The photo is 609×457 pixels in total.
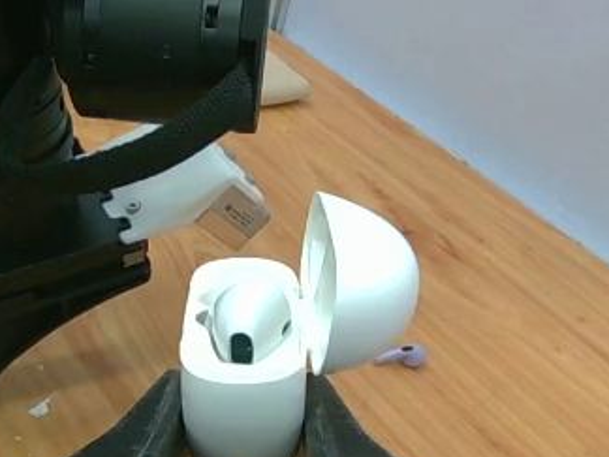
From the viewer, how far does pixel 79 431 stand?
1.123 ft

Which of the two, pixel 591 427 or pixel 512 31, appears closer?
pixel 591 427

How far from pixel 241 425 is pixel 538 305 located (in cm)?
47.2

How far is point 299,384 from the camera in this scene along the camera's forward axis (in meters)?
0.113

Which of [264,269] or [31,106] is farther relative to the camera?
[31,106]

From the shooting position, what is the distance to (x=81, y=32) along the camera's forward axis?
0.218 metres

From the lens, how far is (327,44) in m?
0.896

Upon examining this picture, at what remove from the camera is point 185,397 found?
11.4 centimetres

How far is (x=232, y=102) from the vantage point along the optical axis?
0.225 m

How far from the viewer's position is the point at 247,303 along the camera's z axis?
130mm

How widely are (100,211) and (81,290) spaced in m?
0.034

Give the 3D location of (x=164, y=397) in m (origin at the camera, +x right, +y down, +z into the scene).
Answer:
(-0.024, 0.029, 0.123)

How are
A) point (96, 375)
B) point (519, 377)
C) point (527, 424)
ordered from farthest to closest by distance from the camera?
point (519, 377) > point (527, 424) > point (96, 375)

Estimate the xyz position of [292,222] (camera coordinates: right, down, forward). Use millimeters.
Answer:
(-9, -3, 554)

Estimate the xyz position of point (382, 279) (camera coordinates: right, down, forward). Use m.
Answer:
(0.012, 0.008, 0.115)

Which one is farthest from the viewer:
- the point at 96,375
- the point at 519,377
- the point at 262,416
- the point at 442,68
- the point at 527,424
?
the point at 442,68

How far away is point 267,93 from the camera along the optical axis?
2.316 ft

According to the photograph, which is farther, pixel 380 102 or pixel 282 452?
pixel 380 102

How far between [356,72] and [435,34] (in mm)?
121

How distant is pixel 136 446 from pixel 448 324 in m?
0.416

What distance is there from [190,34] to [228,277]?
107mm

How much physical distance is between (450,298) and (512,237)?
129 millimetres

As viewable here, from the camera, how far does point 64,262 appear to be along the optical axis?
0.279 m
